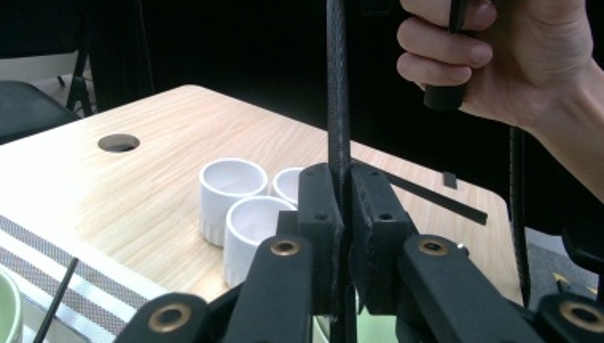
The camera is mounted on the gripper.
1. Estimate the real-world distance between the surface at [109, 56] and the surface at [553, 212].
roughly 1.870 metres
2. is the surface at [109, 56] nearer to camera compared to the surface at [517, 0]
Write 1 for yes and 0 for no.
0
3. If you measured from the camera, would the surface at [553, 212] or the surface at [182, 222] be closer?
the surface at [182, 222]
